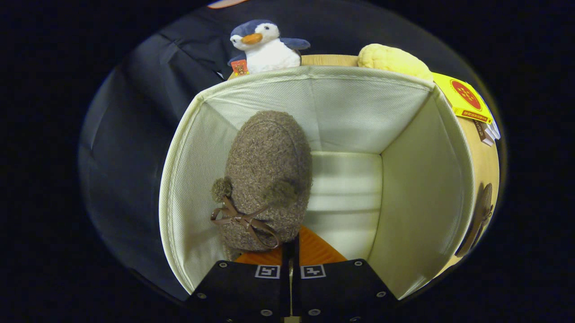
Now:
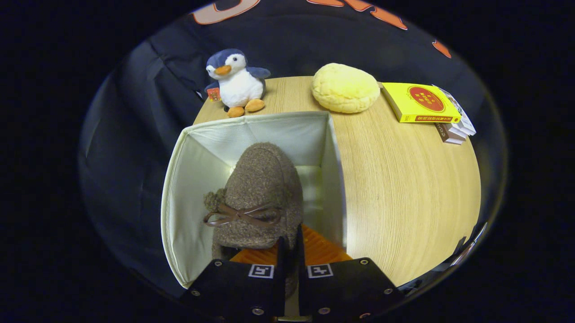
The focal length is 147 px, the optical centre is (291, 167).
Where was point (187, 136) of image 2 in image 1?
[202, 104]
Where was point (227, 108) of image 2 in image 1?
hidden
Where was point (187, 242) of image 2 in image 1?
[203, 261]
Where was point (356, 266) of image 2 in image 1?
on the gripper
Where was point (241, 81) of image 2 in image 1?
[273, 52]
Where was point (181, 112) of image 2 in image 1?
hidden
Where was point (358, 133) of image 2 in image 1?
hidden
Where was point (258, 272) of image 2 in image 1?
on the gripper
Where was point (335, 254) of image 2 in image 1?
on the gripper
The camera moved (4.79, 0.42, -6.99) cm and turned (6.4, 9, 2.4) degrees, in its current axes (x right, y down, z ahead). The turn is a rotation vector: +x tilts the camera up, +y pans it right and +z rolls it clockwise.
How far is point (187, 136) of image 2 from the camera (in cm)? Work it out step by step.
In image 1: (202, 104)
Lens distortion: too large to triangulate
Estimated depth ≈ 16.8 cm
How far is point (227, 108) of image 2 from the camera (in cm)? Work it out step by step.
In image 1: hidden, so can't triangulate
Estimated depth ≈ 38.6 cm
